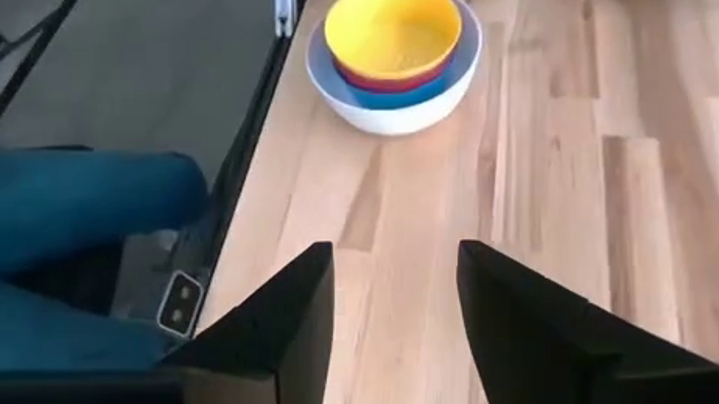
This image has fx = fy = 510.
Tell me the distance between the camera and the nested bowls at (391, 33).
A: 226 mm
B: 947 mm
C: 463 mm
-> C
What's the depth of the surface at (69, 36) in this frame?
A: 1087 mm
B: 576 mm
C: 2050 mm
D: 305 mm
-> C
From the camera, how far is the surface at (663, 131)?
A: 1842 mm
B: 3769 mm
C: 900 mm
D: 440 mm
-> D
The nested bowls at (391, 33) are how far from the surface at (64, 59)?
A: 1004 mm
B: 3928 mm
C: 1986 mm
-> C
